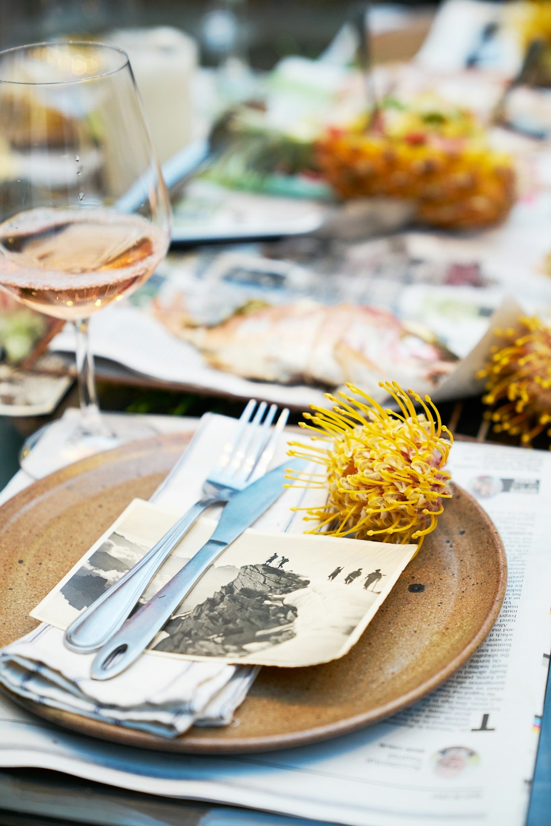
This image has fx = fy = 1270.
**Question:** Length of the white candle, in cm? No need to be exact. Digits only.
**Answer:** 11

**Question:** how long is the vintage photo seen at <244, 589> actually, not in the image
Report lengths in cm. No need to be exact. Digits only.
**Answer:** 14

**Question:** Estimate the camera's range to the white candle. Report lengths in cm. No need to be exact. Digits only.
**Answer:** 112

